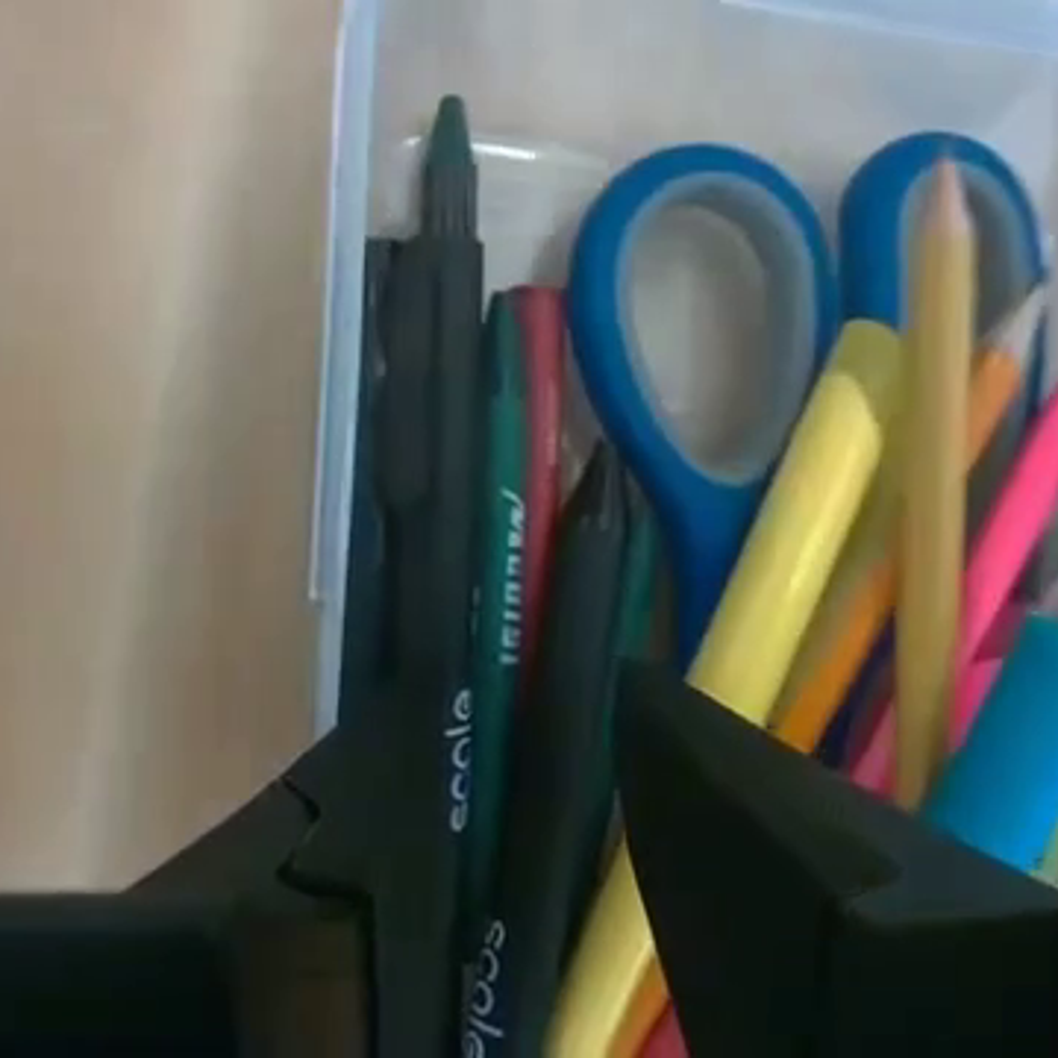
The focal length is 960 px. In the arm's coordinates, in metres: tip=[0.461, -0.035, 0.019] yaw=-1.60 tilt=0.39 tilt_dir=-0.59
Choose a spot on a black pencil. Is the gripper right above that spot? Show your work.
Black pencil: at (571, 621)
Spot straight below the gripper: (503, 677)
Offset right in the image ≈ 0.010 m
Offset up in the image ≈ 0.007 m
Image right, in the arm's axes = (cos(yaw), sin(yaw)) = (cos(-1.60), sin(-1.60)) = (-0.029, -1.000)
Image up, in the arm's axes = (-sin(yaw), cos(yaw)) = (1.000, -0.029)
Move = offset right × image right + offset up × image up = 0.010 × (-0.029, -1.000) + 0.007 × (1.000, -0.029) = (0.007, -0.010) m
New position = tip + move = (0.461, -0.035) + (0.007, -0.010) = (0.468, -0.045) m
Length of the move = √(0.007² + (-0.010)²) = 0.012 m
Lined up (within 0.02 m)? 0.012 < 0.02, so yes
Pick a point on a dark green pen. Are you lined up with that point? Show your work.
Dark green pen: at (504, 486)
Spot straight below the gripper: (503, 677)
Offset right in the image ≈ 0.000 m
Offset up in the image ≈ 0.025 m
Image right, in the arm's axes = (cos(yaw), sin(yaw)) = (cos(-1.60), sin(-1.60)) = (-0.029, -1.000)
Image up, in the arm's axes = (-sin(yaw), cos(yaw)) = (1.000, -0.029)
Move = offset right × image right + offset up × image up = 0.000 × (-0.029, -1.000) + 0.025 × (1.000, -0.029) = (0.025, -0.001) m
New position = tip + move = (0.461, -0.035) + (0.025, -0.001) = (0.486, -0.036) m
Length of the move = √(0.025² + (-0.001)²) = 0.025 m
Lined up (within 0.02 m)? 0.025 ≥ 0.02, so no
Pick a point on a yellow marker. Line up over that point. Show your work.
Yellow marker: at (792, 559)
Spot straight below the gripper: (503, 677)
Offset right in the image ≈ 0.038 m
Offset up in the image ≈ 0.015 m
Image right, in the arm's axes = (cos(yaw), sin(yaw)) = (cos(-1.60), sin(-1.60)) = (-0.029, -1.000)
Image up, in the arm's axes = (-sin(yaw), cos(yaw)) = (1.000, -0.029)
Move = offset right × image right + offset up × image up = 0.038 × (-0.029, -1.000) + 0.015 × (1.000, -0.029) = (0.014, -0.038) m
New position = tip + move = (0.461, -0.035) + (0.014, -0.038) = (0.475, -0.073) m
Length of the move = √(0.014² + (-0.038)²) = 0.040 m
Already lined up (within 0.02 m)? 0.040 ≥ 0.02, so no
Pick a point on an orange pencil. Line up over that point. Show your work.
Orange pencil: at (994, 389)
Spot straight below the gripper: (503, 677)
Offset right in the image ≈ 0.071 m
Offset up in the image ≈ 0.039 m
Image right, in the arm's axes = (cos(yaw), sin(yaw)) = (cos(-1.60), sin(-1.60)) = (-0.029, -1.000)
Image up, in the arm's axes = (-sin(yaw), cos(yaw)) = (1.000, -0.029)
Move = offset right × image right + offset up × image up = 0.071 × (-0.029, -1.000) + 0.039 × (1.000, -0.029) = (0.037, -0.072) m
New position = tip + move = (0.461, -0.035) + (0.037, -0.072) = (0.498, -0.107) m
Length of the move = √(0.037² + (-0.072)²) = 0.081 m
Already lined up (within 0.02 m)? 0.081 ≥ 0.02, so no
